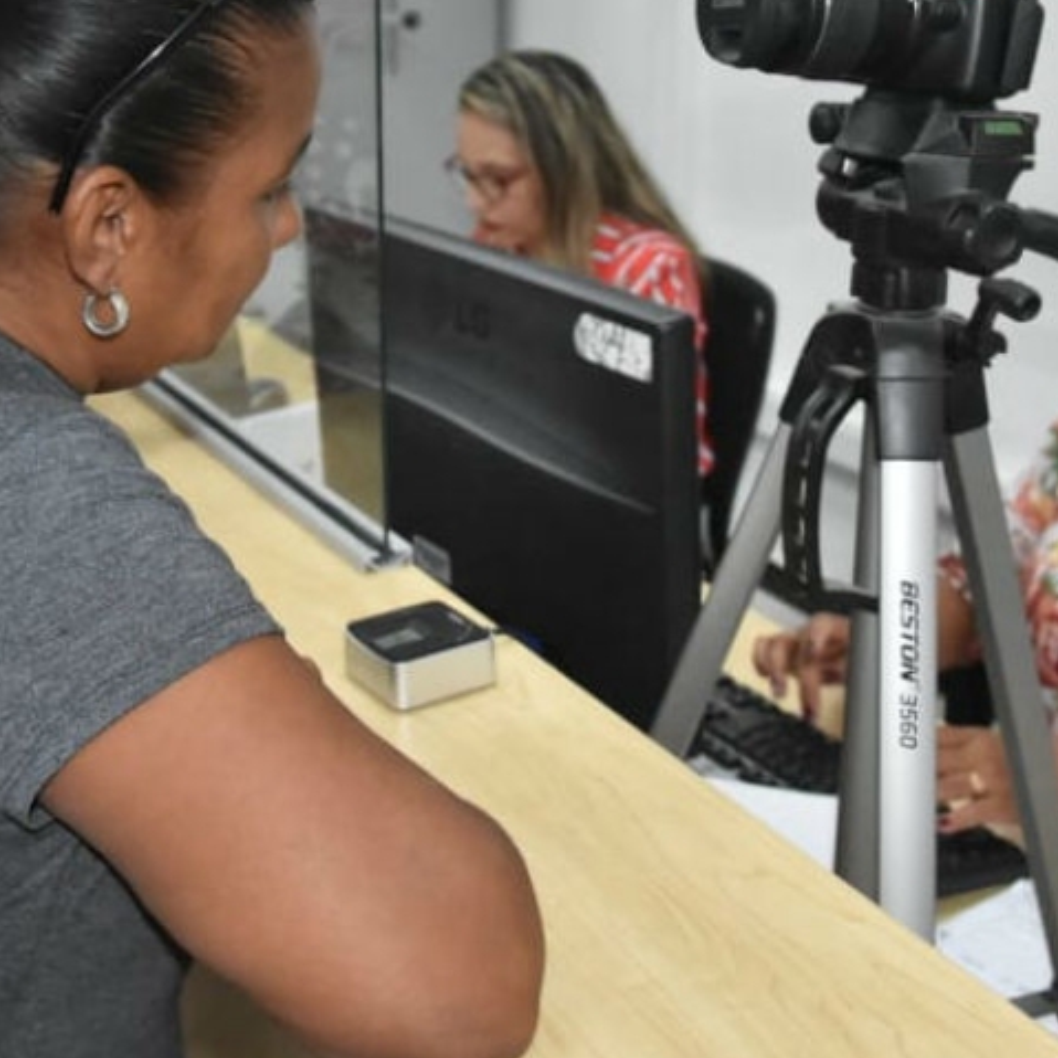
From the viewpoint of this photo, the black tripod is 1.32 meters away.
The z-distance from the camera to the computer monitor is 1.50 meters.
